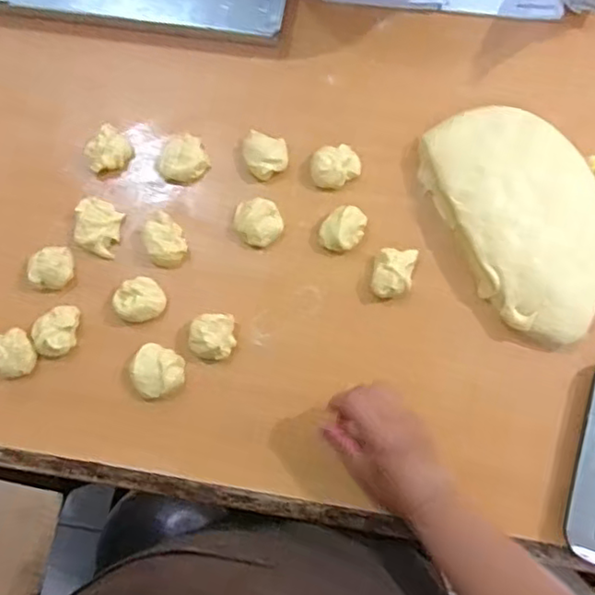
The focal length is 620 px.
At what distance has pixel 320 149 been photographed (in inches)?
24.43

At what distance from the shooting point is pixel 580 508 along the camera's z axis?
552 millimetres

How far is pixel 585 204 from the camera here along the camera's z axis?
0.585 m

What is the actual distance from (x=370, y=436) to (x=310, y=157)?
0.283 m

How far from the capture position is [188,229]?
61.7cm

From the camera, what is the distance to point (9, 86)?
0.639 meters

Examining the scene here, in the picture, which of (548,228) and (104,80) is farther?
(104,80)

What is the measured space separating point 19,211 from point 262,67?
299mm

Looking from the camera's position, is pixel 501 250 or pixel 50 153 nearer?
pixel 501 250

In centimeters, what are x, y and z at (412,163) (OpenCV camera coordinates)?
(11.7, -14.2, 63.6)

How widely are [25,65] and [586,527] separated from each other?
0.699m

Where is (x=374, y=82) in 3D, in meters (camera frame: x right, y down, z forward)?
(0.082, -0.236, 0.657)

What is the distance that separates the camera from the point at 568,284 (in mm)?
567

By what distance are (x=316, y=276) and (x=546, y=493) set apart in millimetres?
277

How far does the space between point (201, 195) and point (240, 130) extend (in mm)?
82

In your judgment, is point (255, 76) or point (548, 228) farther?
point (255, 76)

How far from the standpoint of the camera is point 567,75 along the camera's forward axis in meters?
0.645

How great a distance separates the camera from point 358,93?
2.146 ft

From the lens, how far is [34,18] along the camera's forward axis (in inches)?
25.83

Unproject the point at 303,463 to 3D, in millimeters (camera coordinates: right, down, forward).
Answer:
(4, 147, 579)

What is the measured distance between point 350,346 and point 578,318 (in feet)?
0.683
